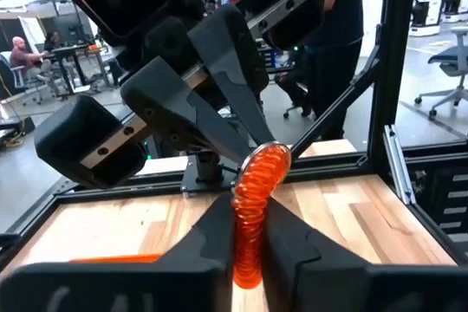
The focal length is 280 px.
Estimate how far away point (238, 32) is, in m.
0.147
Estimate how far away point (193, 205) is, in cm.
60.0
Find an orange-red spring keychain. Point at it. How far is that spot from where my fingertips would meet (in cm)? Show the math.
Where the fingertips would meet: pixel (249, 207), depth ~ 11.0 cm
Orange-red spring keychain: pixel (266, 165), depth ~ 9.0 cm
Forward = object depth - fingertip depth = 9.0 - 11.0 = -2.0 cm
Right of the fingertips ~ 0.4 cm
Down from the fingertips ~ -1.7 cm
Total distance = sqrt(forward**2 + right**2 + down**2) = sqrt((-2.0)**2 + 0.4**2 + (-1.7)**2) = 2.7 cm
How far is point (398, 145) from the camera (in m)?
0.556
